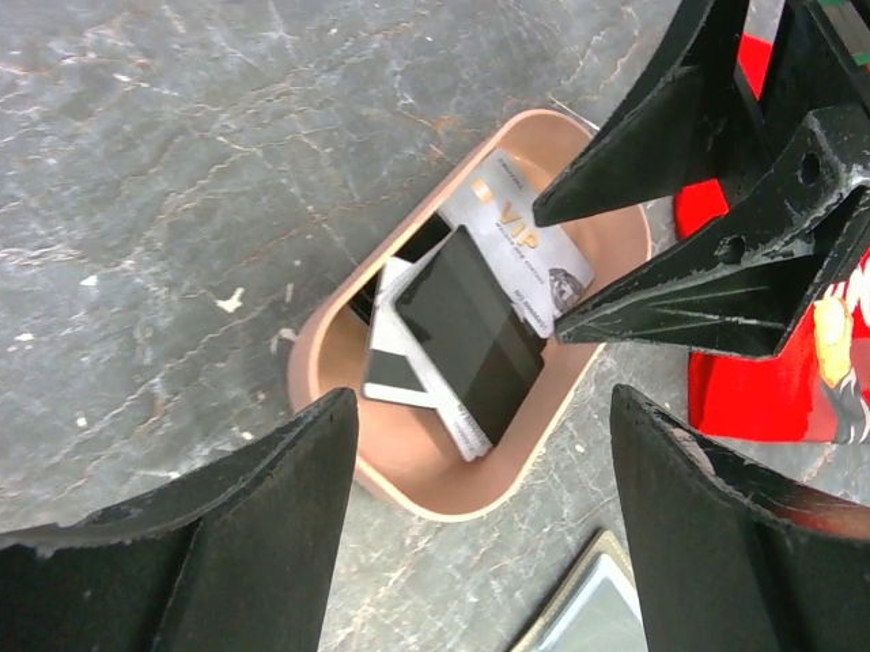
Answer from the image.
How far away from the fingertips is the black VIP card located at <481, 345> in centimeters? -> 10.7
